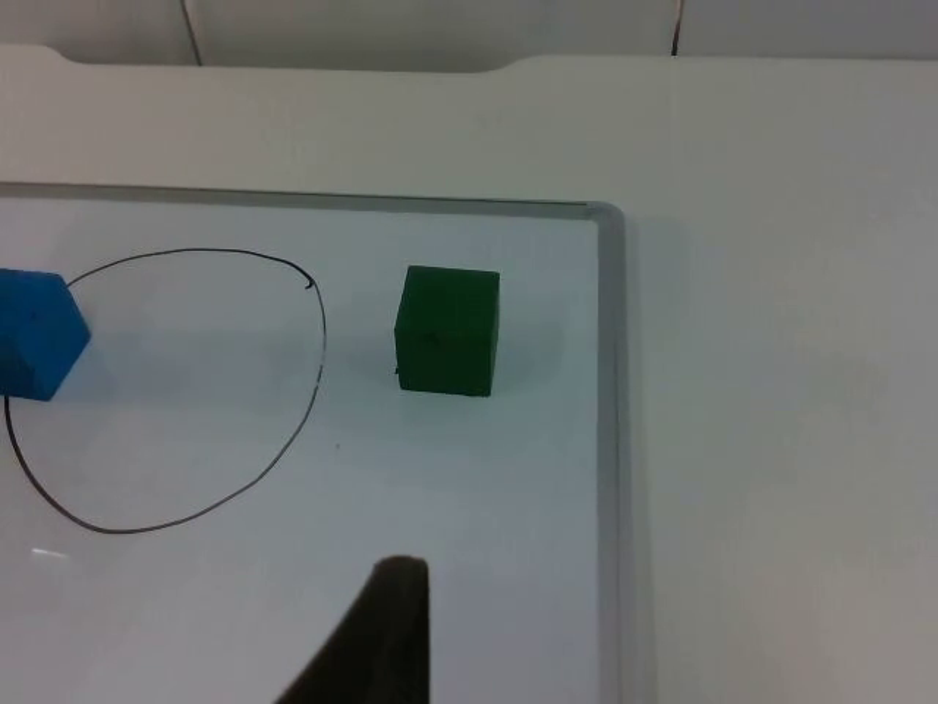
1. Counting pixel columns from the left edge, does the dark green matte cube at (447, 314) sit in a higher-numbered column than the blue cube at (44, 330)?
yes
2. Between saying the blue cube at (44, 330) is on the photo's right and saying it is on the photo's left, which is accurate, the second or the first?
the second
